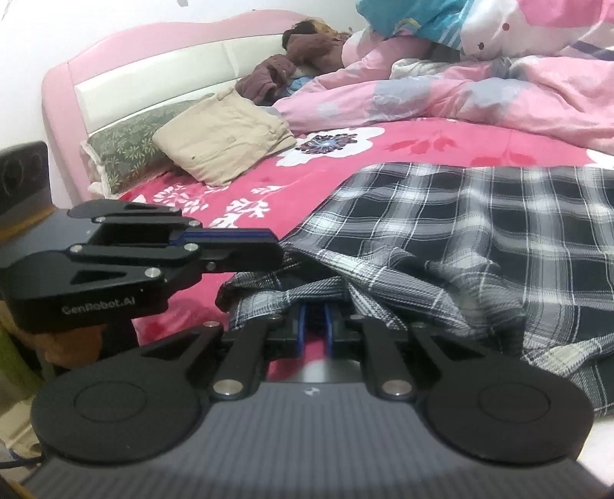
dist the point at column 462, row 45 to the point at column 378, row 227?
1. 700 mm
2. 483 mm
1.
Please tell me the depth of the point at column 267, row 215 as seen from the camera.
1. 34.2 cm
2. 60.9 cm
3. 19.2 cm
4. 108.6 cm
1.
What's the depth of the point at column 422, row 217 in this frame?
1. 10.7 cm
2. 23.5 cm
2.
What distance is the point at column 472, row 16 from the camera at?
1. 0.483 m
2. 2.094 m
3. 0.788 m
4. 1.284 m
1.
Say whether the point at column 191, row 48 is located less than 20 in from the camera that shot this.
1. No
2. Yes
1.
